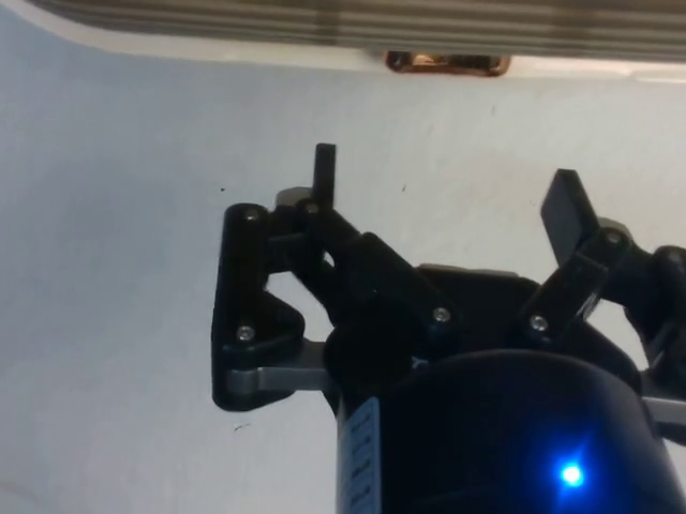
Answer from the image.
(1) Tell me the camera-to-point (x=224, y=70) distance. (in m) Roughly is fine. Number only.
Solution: 0.37
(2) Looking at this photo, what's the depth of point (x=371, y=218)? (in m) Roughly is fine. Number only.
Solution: 0.43
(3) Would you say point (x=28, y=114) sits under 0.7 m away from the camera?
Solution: yes
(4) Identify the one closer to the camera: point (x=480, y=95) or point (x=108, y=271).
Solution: point (x=480, y=95)
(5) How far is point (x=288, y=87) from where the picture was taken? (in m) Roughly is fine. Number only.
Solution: 0.38
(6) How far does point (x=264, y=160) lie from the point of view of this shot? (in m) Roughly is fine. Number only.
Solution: 0.40
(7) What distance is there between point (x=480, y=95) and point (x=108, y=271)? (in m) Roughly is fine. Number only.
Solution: 0.27
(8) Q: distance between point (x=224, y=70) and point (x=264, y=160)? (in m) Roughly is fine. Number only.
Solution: 0.06
